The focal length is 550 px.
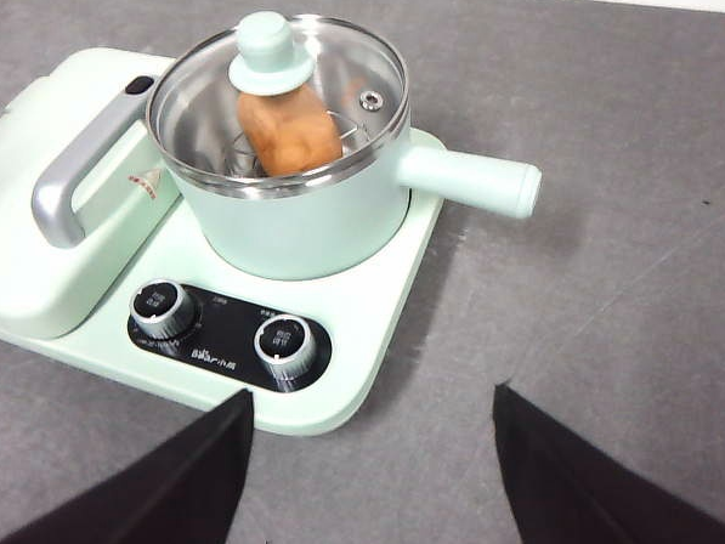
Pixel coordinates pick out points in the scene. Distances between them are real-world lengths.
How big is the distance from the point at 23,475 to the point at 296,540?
0.187 metres

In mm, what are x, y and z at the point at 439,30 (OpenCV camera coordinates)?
(86, -273, 621)

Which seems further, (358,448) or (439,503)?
(358,448)

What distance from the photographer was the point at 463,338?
1.274 feet

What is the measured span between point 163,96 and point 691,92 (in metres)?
0.474

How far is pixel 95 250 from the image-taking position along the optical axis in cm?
35.1

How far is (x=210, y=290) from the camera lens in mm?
360

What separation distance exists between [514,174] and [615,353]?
0.499 ft

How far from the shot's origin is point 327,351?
32.6 cm

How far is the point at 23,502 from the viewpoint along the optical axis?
1.140 feet

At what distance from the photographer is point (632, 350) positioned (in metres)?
0.371

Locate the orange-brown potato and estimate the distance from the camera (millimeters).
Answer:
(290, 130), 328 millimeters

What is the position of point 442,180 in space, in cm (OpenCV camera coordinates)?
(4.8, -5.5, 32.6)

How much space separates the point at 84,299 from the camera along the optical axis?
34.8 cm

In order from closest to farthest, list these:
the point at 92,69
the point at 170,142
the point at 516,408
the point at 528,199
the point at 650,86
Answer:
the point at 516,408
the point at 528,199
the point at 170,142
the point at 92,69
the point at 650,86

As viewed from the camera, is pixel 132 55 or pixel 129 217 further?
pixel 132 55

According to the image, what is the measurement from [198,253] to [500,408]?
307mm

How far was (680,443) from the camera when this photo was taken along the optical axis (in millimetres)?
332
